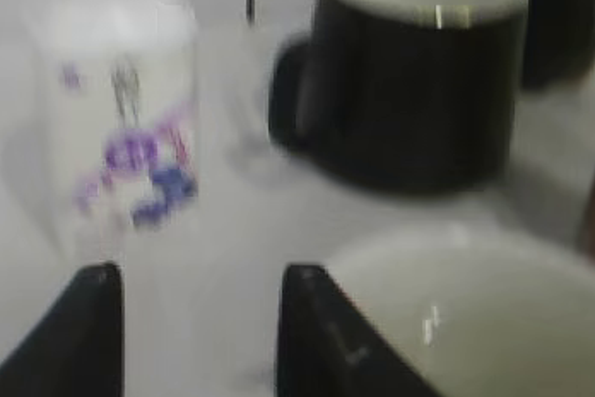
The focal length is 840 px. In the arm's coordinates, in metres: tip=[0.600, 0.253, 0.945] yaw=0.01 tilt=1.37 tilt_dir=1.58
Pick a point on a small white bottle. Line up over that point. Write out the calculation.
Small white bottle: pixel (113, 89)
Going straight down, the gripper lands: below the image
Error right in the image ≈ -0.025 m
Error up in the image ≈ 0.153 m
Image right, in the arm's axes = (cos(yaw), sin(yaw)) = (cos(0.01), sin(0.01)) = (1.000, 0.010)
Image up, in the arm's axes = (-sin(yaw), cos(yaw)) = (-0.010, 1.000)
Move = error right * image right + error up * image up = -0.025 * (1.000, 0.010) + 0.153 * (-0.010, 1.000) = (-0.027, 0.153) m
Goal = tip + move = (0.600, 0.253) + (-0.027, 0.153) = (0.573, 0.406) m
Length of the move = sqrt((-0.027)^2 + 0.153^2) = 0.155 m
Already lined up (within 0.02 m)? 0.155 >= 0.02, so no
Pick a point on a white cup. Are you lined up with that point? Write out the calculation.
White cup: pixel (508, 377)
Going straight down, the gripper lands: below the image
Error right in the image ≈ 0.076 m
Error up in the image ≈ 0.053 m
Image right, in the arm's axes = (cos(yaw), sin(yaw)) = (cos(0.01), sin(0.01)) = (1.000, 0.010)
Image up, in the arm's axes = (-sin(yaw), cos(yaw)) = (-0.010, 1.000)
Move = error right * image right + error up * image up = 0.076 * (1.000, 0.010) + 0.053 * (-0.010, 1.000) = (0.075, 0.054) m
Goal = tip + move = (0.600, 0.253) + (0.075, 0.054) = (0.675, 0.307) m
Length of the move = sqrt(0.075^2 + 0.054^2) = 0.092 m
Lined up (within 0.02 m)? 0.092 >= 0.02, so no
